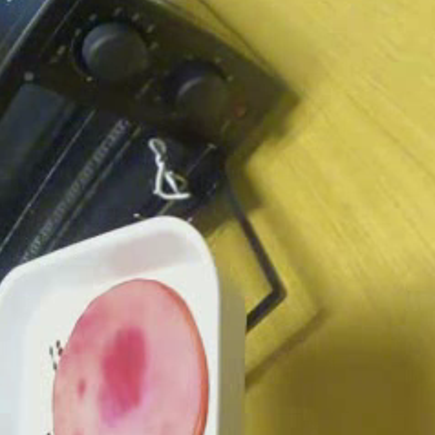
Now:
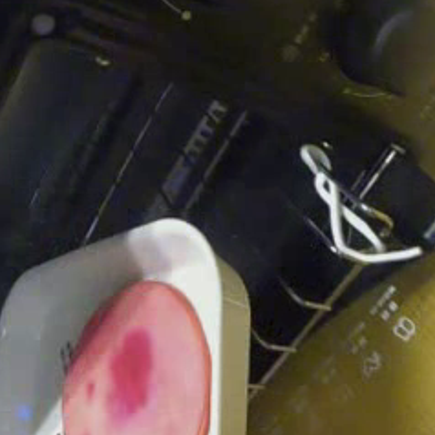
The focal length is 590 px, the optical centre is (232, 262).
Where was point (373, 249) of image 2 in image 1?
[173, 199]
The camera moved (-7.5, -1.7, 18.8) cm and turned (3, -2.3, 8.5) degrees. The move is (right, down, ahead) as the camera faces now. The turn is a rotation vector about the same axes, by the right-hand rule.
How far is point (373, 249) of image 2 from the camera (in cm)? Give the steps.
Match in image 1: (173, 199)
Lens distortion: too large to triangulate
Depth: about 19.2 cm
